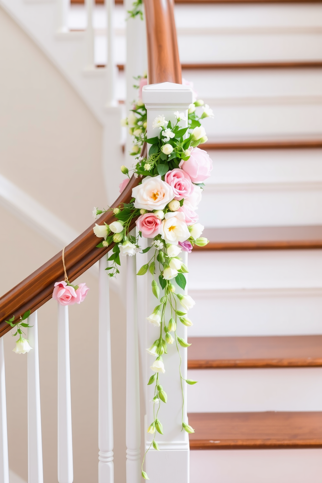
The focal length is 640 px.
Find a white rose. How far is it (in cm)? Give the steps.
Position in the image: (152, 193)
Edges: (132, 197), (173, 191)
Span in pixels = √((173 − 132)² + (197 − 191)²) = 41 px
Actual span ≈ 9.0 cm
Depth = focal length × actual span ÷ span in pixels = 640 × 9.0 ÷ 41 = 140.5 cm
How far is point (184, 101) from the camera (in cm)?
145.3
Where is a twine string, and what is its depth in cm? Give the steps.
Position in the image: (64, 265)
Edges: (64, 247), (66, 281)
Span in pixels = √((66 − 64)² + (281 − 247)²) = 34 px
Actual span ≈ 8.3 cm
Depth = focal length × actual span ÷ span in pixels = 640 × 8.3 ÷ 34 = 156.2 cm
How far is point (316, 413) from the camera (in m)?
1.924
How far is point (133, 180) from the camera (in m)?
1.495
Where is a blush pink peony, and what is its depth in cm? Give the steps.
Position in the image: (197, 165)
Edges: (196, 148), (199, 182)
Span in pixels = √((199 − 196)² + (182 − 148)²) = 34 px
Actual span ≈ 7.9 cm
Depth = focal length × actual span ÷ span in pixels = 640 × 7.9 ÷ 34 = 148.7 cm
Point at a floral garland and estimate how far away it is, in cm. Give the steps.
Position in the image: (162, 224)
Edges: (145, 76), (145, 479)
Span in pixels = 479 − 76 = 403 px
Actual span ≈ 91.7 cm
Depth = focal length × actual span ÷ span in pixels = 640 × 91.7 ÷ 403 = 145.6 cm
